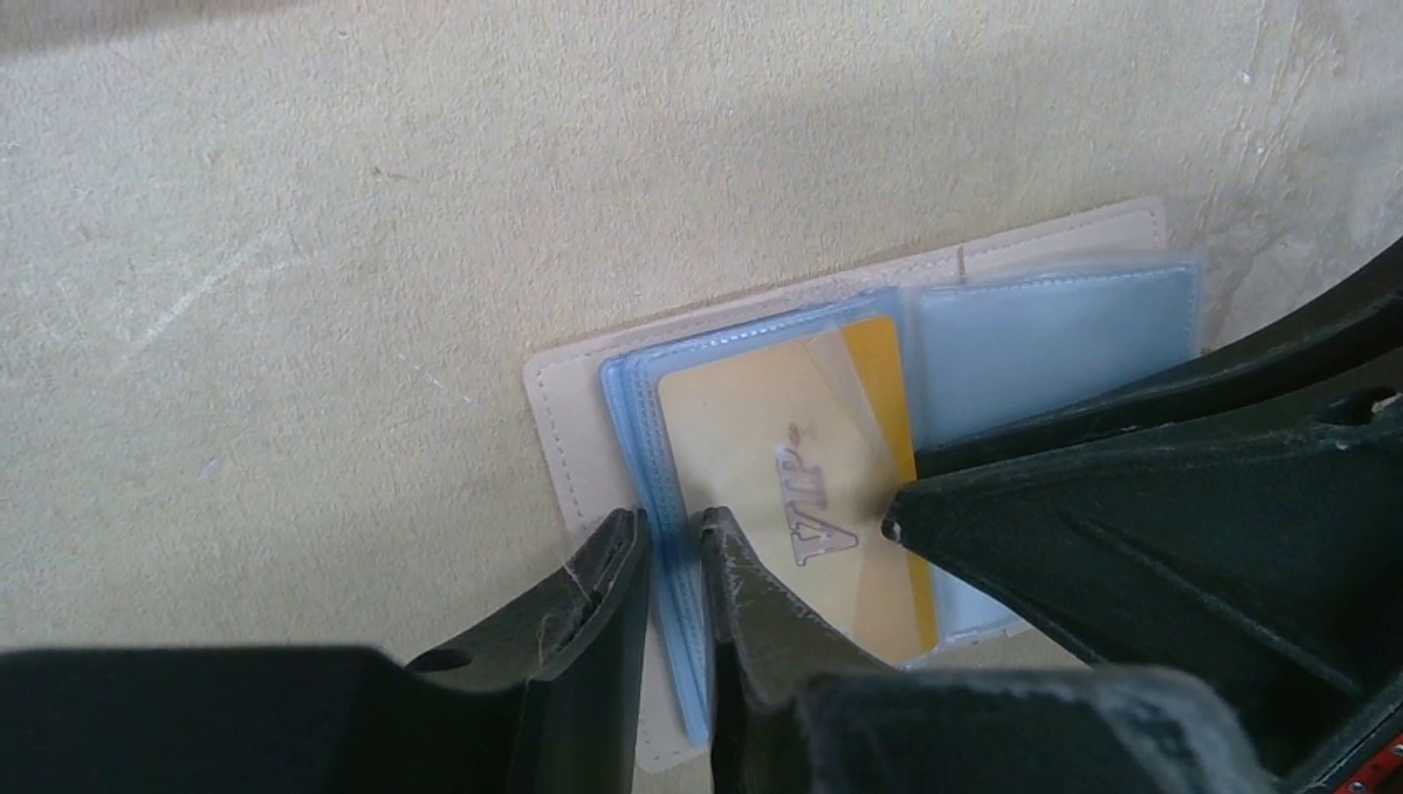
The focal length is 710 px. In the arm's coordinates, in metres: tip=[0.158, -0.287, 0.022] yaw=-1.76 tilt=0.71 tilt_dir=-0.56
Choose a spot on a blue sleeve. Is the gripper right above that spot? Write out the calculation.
Blue sleeve: at (631, 397)
Going straight down, the gripper lands at: (664, 510)
Error right in the picture ≈ -0.007 m
Error up in the picture ≈ 0.025 m
Picture right, in the arm's axes = (cos(yaw), sin(yaw)) = (cos(-1.76), sin(-1.76)) = (-0.188, -0.982)
Picture up, in the arm's axes = (-sin(yaw), cos(yaw)) = (0.982, -0.188)
Move = error right × picture right + error up × picture up = -0.007 × (-0.188, -0.982) + 0.025 × (0.982, -0.188) = (0.026, 0.002) m
Goal = tip + move = (0.158, -0.287) + (0.026, 0.002) = (0.184, -0.285) m
Distance to move = √(0.026² + 0.002²) = 0.026 m
Lined up (within 0.02 m)? 0.026 ≥ 0.02, so no
